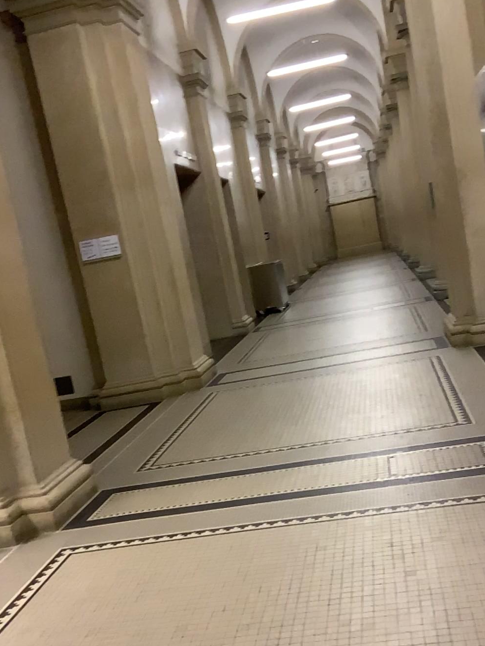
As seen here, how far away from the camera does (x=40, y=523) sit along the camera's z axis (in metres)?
4.63

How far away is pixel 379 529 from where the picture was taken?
3.69 m

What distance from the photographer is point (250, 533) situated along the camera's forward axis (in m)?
3.96

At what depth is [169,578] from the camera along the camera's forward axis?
3.57 metres

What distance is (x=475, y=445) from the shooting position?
14.9 ft

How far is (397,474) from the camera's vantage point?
4.40m

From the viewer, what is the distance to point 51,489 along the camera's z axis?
15.4 feet
